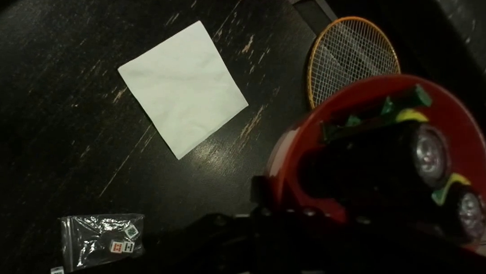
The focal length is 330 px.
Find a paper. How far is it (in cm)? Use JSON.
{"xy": [177, 78], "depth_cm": 52.8}
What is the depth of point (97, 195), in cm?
48.6
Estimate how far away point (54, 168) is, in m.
0.458
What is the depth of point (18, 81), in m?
0.434
